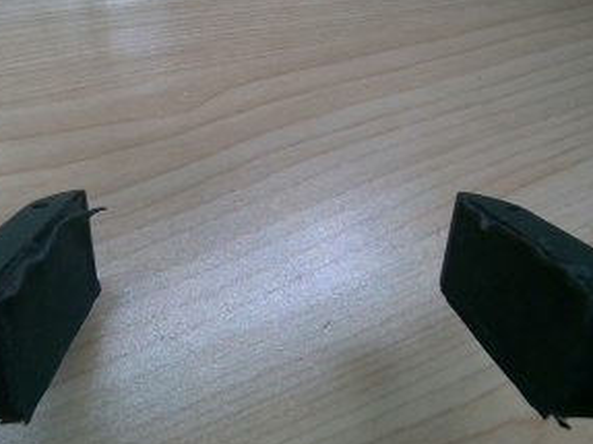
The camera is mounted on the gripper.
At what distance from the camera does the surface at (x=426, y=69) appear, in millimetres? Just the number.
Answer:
188
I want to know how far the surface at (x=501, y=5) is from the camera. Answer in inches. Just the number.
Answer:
9.1
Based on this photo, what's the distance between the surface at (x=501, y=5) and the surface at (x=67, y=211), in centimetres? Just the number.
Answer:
23.0
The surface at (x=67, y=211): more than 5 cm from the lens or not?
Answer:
Yep
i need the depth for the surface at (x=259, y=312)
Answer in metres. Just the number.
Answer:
0.116
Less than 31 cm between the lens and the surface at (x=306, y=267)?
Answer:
Yep
